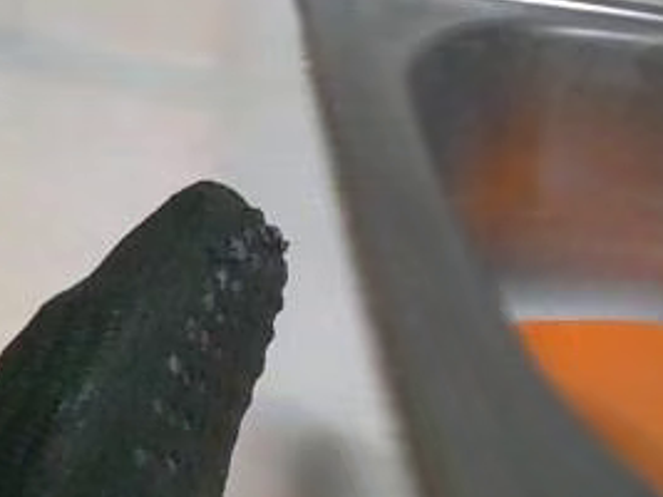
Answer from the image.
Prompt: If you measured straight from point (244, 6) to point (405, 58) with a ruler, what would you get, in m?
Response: Straight line: 0.067 m.

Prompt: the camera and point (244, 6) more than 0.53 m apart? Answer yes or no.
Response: no

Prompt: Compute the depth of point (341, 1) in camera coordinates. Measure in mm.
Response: About 412 mm.

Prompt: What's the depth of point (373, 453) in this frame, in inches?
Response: The depth is 7.5 in.

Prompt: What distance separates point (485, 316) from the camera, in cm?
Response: 23.1 cm.

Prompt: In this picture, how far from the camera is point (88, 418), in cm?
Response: I'd say 6.9 cm.

